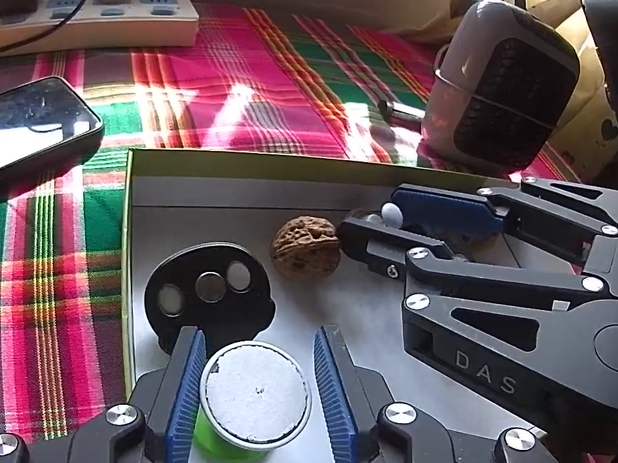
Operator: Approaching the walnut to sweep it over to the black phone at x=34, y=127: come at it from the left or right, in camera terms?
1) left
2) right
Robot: 2
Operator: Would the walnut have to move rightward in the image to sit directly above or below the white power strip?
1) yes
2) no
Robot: 2
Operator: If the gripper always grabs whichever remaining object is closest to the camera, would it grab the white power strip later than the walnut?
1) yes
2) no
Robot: 1
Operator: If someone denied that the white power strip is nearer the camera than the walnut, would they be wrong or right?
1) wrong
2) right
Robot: 2
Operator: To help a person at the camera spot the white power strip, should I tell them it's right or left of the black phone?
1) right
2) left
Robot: 1
